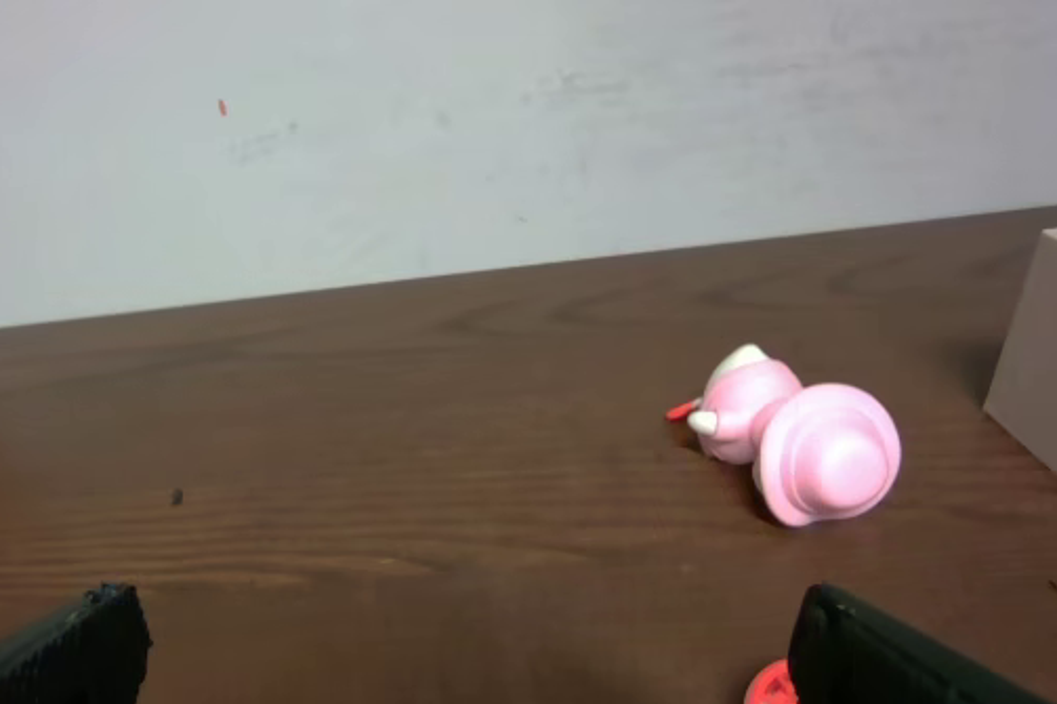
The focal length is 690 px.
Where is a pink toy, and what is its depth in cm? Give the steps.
Location: (818, 440)
Endpoints: (722, 363), (876, 504)
Size in pixels = √((876 − 722)² + (504 − 363)²) = 209 px
Actual size ≈ 9.5 cm
Distance from the camera = focal length × actual size ÷ size in pixels = 690 × 9.5 ÷ 209 = 31.4 cm
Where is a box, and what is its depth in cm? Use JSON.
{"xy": [1055, 391], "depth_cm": 32.6}
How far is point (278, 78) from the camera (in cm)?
53.4
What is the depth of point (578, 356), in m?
0.47
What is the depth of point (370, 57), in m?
0.52
